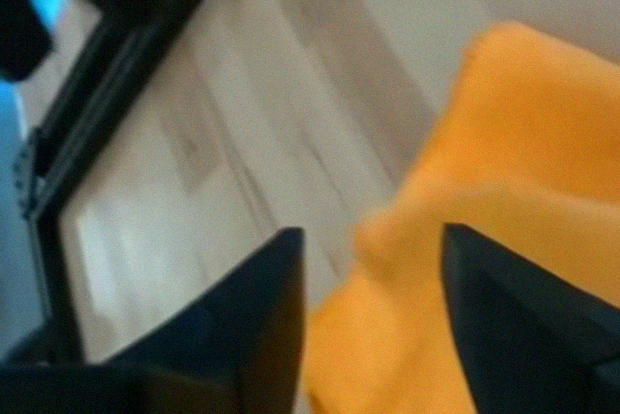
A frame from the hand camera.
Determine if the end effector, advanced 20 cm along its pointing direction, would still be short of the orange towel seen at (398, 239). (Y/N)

N

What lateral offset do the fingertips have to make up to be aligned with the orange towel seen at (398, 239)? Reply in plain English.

I need to move sideways to line up with the orange towel seen at (398, 239), and the move is 2.4 cm to the right.

